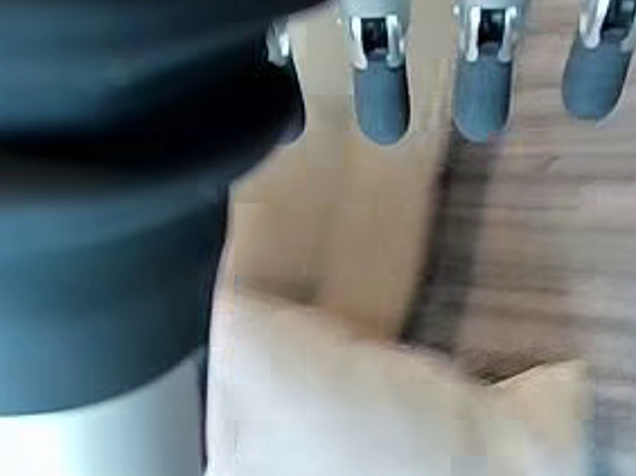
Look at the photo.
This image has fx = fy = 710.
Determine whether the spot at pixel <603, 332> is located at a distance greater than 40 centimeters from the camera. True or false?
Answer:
True
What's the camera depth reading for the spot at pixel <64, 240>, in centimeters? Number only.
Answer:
5.1
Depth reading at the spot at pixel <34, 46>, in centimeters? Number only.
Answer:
4.5
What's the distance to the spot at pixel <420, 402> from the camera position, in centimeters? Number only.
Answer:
55.0
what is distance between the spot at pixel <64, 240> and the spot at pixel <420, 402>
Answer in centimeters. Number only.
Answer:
52.5
